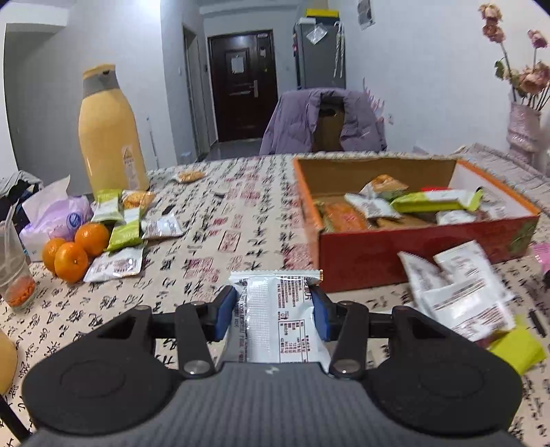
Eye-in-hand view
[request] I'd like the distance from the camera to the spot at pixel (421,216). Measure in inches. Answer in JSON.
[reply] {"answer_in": 14}
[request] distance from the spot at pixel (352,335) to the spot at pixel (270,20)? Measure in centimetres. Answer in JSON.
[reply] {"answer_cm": 502}
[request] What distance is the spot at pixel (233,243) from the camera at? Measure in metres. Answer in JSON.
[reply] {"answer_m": 0.33}
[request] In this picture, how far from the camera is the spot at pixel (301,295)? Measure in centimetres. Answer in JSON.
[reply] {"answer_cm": 14}
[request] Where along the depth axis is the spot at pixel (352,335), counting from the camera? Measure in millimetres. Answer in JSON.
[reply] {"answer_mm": 76}
